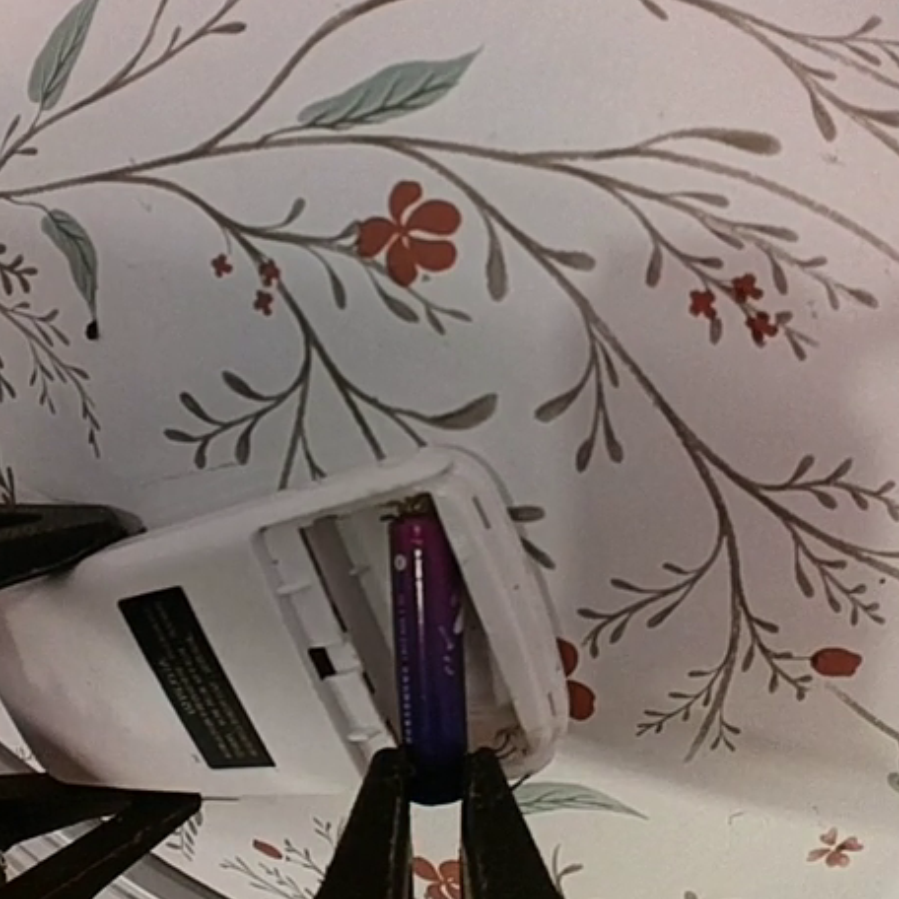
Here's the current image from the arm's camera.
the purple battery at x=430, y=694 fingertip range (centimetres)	1.5
